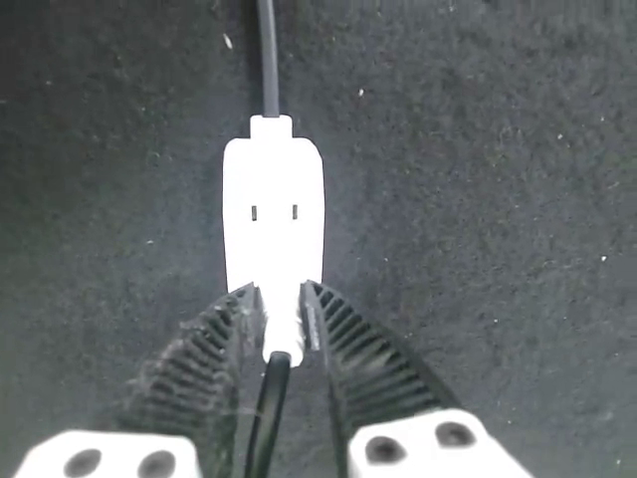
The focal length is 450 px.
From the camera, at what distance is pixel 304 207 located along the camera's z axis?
0.458ft

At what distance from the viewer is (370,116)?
0.136 meters

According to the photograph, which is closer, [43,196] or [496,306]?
[43,196]

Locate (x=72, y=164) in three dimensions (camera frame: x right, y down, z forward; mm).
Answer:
(-72, -20, 136)

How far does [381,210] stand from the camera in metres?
0.150

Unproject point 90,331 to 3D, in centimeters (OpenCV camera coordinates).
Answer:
(-7.9, 3.5, 16.0)

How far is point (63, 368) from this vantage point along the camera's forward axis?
0.545ft

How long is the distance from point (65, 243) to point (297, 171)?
7.9 cm

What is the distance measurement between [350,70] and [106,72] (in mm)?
68

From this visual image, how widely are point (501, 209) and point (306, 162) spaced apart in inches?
2.70

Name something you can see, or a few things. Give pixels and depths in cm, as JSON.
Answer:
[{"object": "speckled black table", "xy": [478, 179], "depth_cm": 14.8}]

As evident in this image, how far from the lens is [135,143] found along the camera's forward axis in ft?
0.441

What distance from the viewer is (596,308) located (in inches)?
6.85

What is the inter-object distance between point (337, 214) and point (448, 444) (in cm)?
8.6

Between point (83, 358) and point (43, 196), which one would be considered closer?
point (43, 196)

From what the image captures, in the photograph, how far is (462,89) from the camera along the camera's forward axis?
0.441 ft

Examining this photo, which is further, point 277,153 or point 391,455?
point 277,153

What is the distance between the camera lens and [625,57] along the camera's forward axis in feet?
0.441
